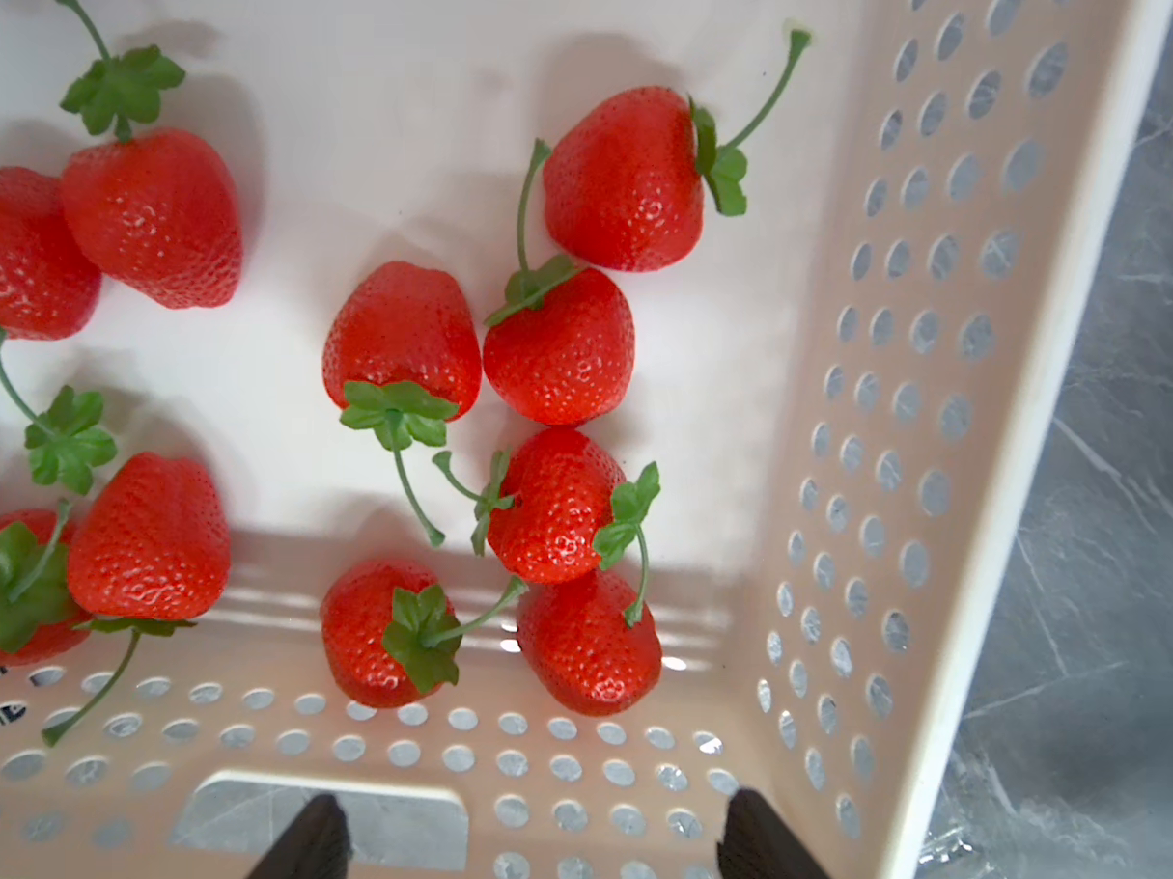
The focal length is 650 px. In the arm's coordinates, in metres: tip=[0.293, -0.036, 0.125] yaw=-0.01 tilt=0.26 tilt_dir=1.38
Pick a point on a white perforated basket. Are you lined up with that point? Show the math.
White perforated basket: pixel (1038, 395)
Spot straight below the gripper: (528, 583)
Gap right in the image ≈ 0.094 m
Gap up in the image ≈ 0.055 m
Image right, in the arm's axes = (cos(yaw), sin(yaw)) = (cos(-0.01), sin(-0.01)) = (1.000, -0.010)
Image up, in the arm's axes = (-sin(yaw), cos(yaw)) = (0.010, 1.000)
Move = gap right × image right + gap up × image up = 0.094 × (1.000, -0.010) + 0.055 × (0.010, 1.000) = (0.095, 0.054) m
New position = tip + move = (0.293, -0.036) + (0.095, 0.054) = (0.388, 0.018) m
Distance to move = √(0.095² + 0.054²) = 0.109 m
Lined up (within 0.02 m)? 0.109 ≥ 0.02, so no
